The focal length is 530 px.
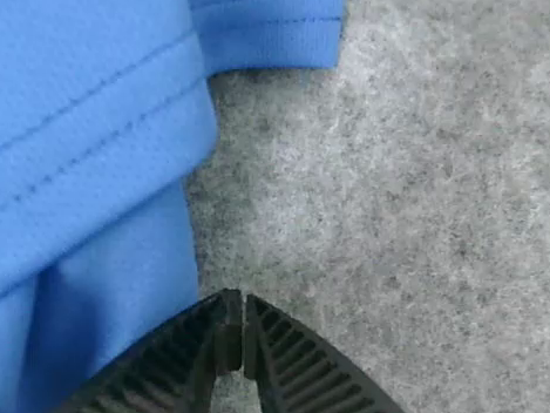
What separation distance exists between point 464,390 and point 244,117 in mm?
92

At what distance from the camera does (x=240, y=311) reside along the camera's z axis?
120 millimetres

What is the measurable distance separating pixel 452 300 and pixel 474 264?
0.01 metres

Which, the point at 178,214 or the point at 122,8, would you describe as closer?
the point at 122,8

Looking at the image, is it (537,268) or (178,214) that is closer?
(178,214)

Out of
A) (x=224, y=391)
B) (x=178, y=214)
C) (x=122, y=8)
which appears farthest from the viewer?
(x=224, y=391)

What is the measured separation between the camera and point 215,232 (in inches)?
5.47

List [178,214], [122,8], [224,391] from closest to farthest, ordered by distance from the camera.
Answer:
1. [122,8]
2. [178,214]
3. [224,391]

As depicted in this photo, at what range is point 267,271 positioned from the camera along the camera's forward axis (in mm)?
138

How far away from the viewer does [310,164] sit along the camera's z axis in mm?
142

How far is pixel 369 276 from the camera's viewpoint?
0.14m

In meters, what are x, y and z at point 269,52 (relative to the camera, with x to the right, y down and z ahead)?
(-0.002, -0.041, 0.141)

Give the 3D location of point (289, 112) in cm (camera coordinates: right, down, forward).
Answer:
(0.4, -2.6, 14.4)

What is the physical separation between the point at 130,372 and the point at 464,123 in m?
0.11

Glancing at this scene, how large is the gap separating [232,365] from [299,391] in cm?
2.9

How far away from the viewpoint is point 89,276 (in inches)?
4.07

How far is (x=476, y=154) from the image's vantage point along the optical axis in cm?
14.3

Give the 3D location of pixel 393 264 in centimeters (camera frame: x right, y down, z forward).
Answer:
(3.1, 1.5, 13.9)

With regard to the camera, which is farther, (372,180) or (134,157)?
(372,180)

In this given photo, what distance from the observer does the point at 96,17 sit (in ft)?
0.28

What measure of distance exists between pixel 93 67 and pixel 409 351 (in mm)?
101

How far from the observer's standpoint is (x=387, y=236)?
0.460 feet
